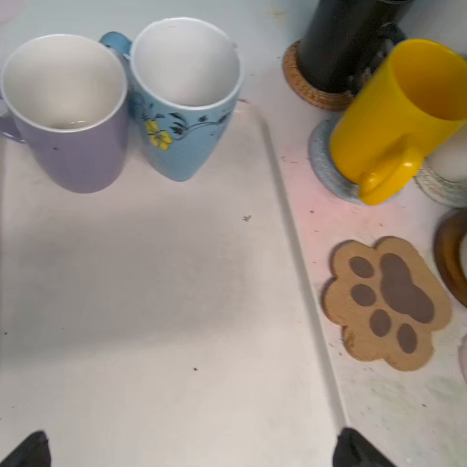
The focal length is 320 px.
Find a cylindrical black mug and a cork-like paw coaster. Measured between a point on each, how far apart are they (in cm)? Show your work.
Cylindrical black mug: pixel (354, 29), depth ~ 31.4 cm
Cork-like paw coaster: pixel (386, 302), depth ~ 30.0 cm
Difference across the image ~ 24.9 cm
Depth difference = 31.4 - 30.0 = 1.4 cm
Total distance = sqrt(difference across the image**2 + depth difference**2) = sqrt(24.9**2 + 1.4**2) = 24.9 cm
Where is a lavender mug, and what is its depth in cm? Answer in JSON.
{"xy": [71, 139], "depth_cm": 22.6}
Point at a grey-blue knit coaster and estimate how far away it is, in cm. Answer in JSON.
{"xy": [329, 169], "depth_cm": 34.1}
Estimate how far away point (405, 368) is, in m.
0.282
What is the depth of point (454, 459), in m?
0.269
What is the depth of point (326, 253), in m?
0.316
